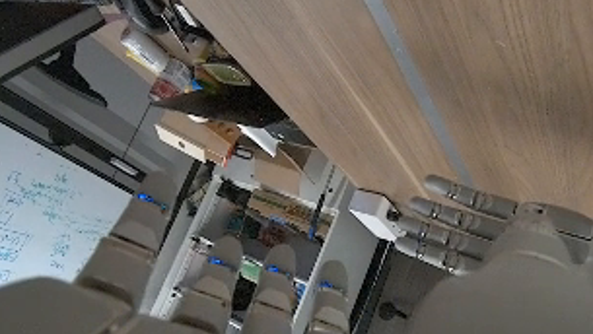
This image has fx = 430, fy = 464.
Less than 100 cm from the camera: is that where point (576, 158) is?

yes

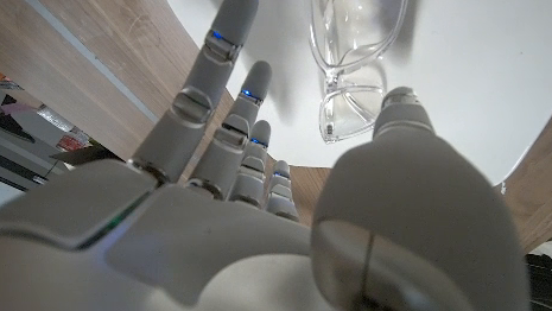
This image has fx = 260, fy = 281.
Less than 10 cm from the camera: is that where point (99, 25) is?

no

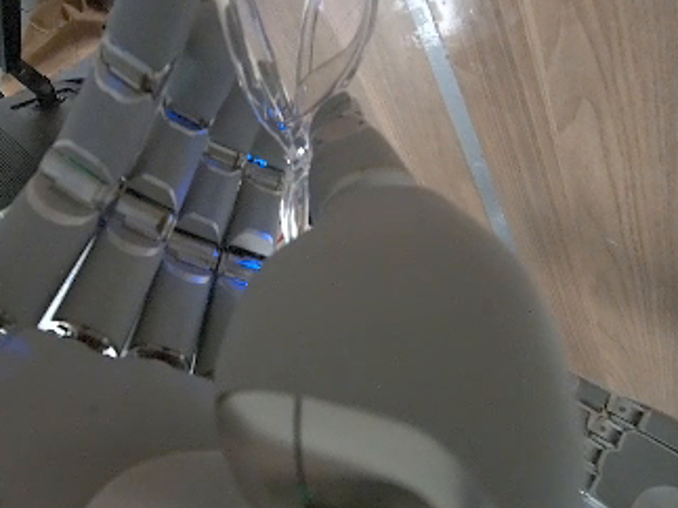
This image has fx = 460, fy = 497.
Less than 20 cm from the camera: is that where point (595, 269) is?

no

